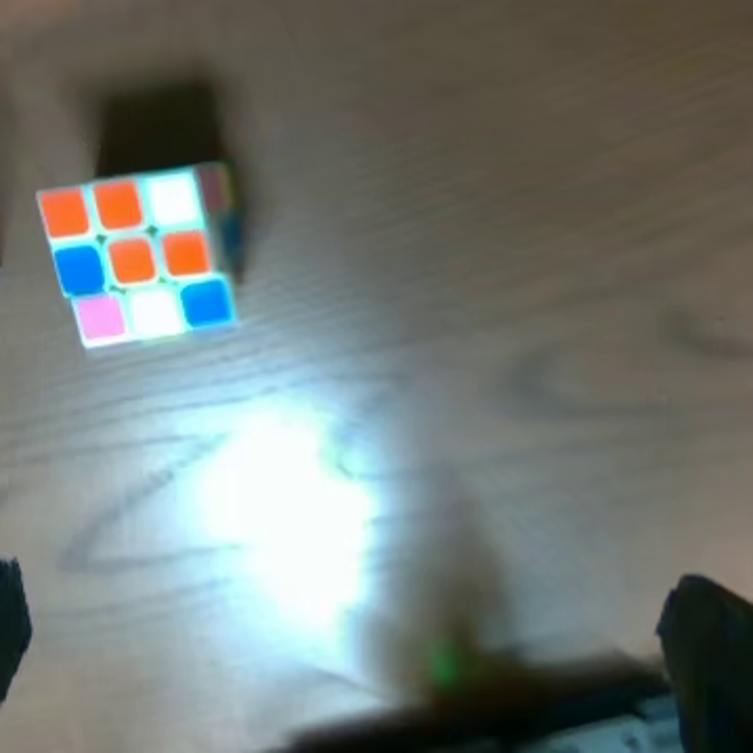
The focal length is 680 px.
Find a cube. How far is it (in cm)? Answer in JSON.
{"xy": [141, 229], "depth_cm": 22.9}
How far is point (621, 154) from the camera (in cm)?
27.8
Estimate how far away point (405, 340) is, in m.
0.30
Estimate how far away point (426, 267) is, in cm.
29.2
